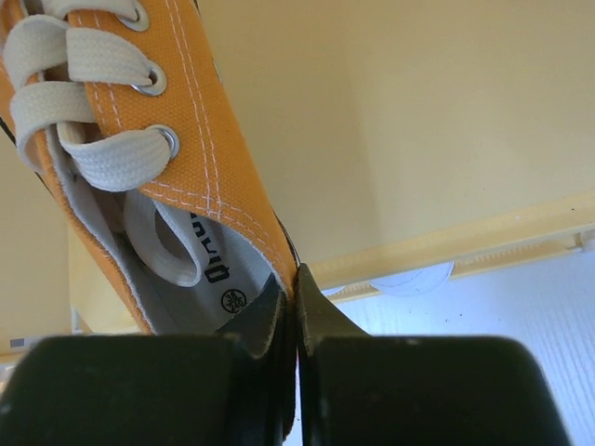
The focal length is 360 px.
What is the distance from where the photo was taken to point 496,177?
0.15m

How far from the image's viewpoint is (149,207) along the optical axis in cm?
11.2

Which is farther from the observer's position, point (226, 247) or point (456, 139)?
point (456, 139)

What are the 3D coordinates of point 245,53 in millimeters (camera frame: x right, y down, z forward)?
(-30, -102, 217)

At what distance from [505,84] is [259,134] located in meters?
0.12

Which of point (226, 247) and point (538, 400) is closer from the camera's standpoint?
point (538, 400)

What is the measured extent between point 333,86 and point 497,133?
0.272ft

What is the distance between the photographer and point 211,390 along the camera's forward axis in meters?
0.03

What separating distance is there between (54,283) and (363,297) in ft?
0.77

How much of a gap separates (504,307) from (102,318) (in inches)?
11.32

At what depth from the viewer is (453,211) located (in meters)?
0.16

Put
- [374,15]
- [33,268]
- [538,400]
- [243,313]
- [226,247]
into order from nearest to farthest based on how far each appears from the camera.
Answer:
1. [538,400]
2. [243,313]
3. [226,247]
4. [374,15]
5. [33,268]

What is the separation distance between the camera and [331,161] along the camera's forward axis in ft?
0.60

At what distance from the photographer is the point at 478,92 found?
0.16 meters

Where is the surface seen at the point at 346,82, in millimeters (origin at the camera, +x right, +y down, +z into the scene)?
(26, -74, 189)

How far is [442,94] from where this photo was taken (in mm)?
168

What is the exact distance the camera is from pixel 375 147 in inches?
6.93

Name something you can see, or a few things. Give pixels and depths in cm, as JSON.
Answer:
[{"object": "orange sneaker", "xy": [139, 158], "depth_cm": 8.7}]
